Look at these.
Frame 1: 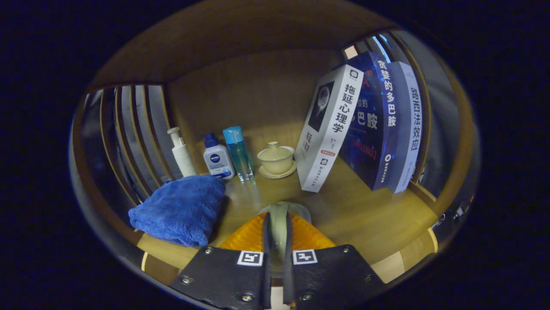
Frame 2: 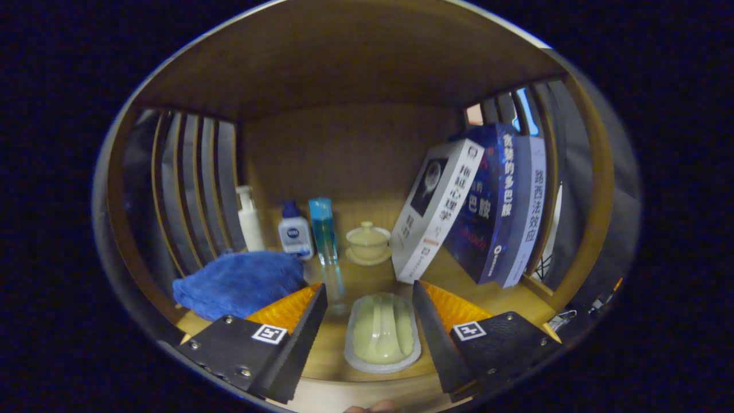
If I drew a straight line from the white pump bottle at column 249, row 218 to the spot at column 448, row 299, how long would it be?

35.7 centimeters

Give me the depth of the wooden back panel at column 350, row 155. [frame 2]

37.5 centimeters

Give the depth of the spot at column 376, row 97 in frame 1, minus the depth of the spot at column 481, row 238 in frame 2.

-9.4 centimeters

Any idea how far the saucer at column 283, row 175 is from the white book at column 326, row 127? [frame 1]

14.7 centimeters

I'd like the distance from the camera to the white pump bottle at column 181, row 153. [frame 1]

28.6 centimeters

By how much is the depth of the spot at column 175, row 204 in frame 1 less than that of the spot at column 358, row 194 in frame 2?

23.2 centimeters

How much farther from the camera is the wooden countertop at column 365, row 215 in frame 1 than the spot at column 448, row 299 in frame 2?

5.6 centimeters

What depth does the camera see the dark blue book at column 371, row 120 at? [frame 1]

17.6 centimeters

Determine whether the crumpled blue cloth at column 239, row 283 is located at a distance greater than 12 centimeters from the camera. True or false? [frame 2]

true

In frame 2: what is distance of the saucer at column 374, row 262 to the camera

31.8 centimeters

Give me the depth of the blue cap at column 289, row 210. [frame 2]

33.0 centimeters

